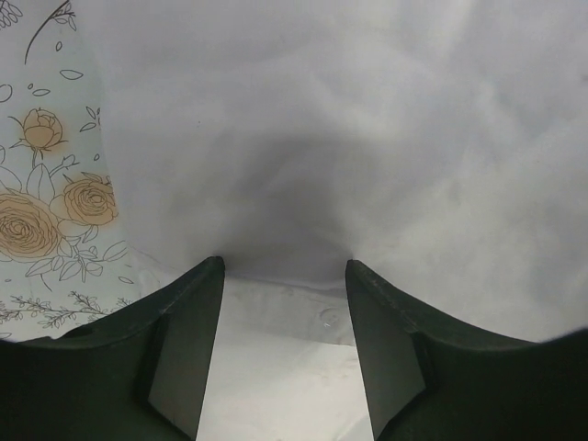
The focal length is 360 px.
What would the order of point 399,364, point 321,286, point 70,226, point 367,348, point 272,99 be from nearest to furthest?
point 399,364 → point 367,348 → point 272,99 → point 321,286 → point 70,226

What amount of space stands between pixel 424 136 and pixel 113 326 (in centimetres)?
13.7

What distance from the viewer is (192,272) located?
124 mm

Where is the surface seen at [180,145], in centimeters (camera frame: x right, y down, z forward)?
(-4.4, -3.3, 15.0)

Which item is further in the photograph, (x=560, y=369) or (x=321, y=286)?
(x=321, y=286)

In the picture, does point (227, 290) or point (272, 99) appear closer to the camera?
point (272, 99)

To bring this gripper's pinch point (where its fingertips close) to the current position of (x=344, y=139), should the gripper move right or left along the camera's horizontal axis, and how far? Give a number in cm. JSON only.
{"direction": "right", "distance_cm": 2.5}

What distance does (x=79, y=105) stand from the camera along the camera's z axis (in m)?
0.16

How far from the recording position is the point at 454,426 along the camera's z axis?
61 mm

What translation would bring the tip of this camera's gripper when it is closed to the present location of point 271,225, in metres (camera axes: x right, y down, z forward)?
(-0.005, -0.017, 0.010)

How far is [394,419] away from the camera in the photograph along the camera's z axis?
0.08 metres

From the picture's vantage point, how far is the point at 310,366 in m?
0.19

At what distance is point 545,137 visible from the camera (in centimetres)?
16.2

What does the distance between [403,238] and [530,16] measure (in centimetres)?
10.2

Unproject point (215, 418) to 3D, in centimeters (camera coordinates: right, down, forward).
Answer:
(-4.0, 10.8, 19.9)

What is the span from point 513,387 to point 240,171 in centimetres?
12.4

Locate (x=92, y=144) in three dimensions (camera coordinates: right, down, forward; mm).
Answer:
(-92, -38, 170)

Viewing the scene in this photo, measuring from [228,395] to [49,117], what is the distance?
0.16 meters

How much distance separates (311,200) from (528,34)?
0.364 feet

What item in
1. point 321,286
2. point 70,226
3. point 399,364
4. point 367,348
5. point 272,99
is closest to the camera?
point 399,364

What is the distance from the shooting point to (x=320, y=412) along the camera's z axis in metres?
0.20

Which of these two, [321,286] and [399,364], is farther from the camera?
[321,286]

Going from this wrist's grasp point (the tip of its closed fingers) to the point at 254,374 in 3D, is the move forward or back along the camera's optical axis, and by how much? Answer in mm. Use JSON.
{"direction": "forward", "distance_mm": 40}

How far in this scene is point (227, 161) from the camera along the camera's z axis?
0.493 feet

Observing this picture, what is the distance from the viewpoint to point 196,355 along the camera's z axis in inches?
4.28

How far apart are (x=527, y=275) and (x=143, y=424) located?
0.616ft

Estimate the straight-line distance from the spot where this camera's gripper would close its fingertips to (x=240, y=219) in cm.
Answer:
2.9
